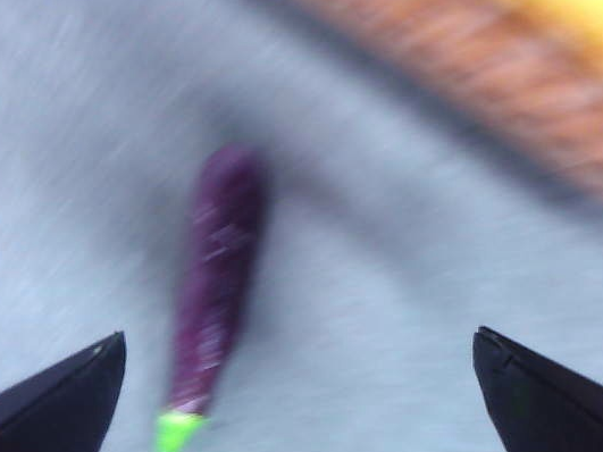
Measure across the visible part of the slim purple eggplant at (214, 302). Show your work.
Physical span: about 3.5 cm
Edges: (179, 297), (242, 307)
Apparent span = sqrt((242 - 179)^2 + (307 - 297)^2) = 64 px
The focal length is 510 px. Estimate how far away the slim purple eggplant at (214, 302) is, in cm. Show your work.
Depth = focal length * physical span / apparent span = 510 * 3.5 / 64 = 27.9 cm
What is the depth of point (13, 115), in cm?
36.0
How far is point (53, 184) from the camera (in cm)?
34.4
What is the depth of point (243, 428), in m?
0.291
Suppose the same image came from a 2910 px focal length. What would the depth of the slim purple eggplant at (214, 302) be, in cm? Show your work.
Depth = focal length * physical span / apparent span = 2910 * 3.5 / 64 = 159.1 cm
